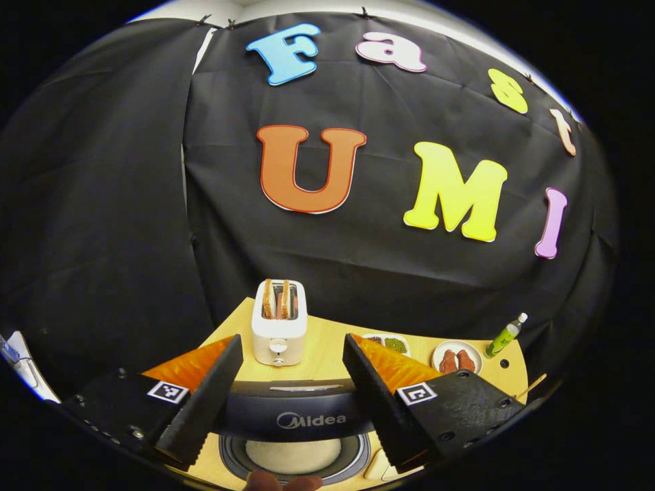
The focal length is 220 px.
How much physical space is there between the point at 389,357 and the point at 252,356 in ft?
1.465

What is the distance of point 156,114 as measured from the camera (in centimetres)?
37.6

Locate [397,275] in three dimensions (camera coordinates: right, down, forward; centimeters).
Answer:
(21.8, 10.3, 64.5)

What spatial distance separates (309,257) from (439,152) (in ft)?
1.773

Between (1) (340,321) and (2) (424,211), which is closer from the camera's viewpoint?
(2) (424,211)

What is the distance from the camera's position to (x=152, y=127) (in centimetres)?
38.7

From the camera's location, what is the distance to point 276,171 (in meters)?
0.605

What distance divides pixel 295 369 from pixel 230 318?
249 mm

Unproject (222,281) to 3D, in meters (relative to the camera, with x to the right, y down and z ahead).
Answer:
(-0.403, 0.161, 0.758)

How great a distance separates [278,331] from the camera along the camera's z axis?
37.6 cm

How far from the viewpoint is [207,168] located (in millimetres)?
582

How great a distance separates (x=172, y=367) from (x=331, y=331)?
55.0 centimetres

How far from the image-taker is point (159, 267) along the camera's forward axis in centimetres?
55.1

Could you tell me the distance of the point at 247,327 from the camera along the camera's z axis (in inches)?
20.43

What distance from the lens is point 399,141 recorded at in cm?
53.0

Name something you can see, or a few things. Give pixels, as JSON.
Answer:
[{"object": "rice cooker lid", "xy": [293, 412]}]

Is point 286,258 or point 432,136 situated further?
point 286,258

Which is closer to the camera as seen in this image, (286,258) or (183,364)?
(183,364)
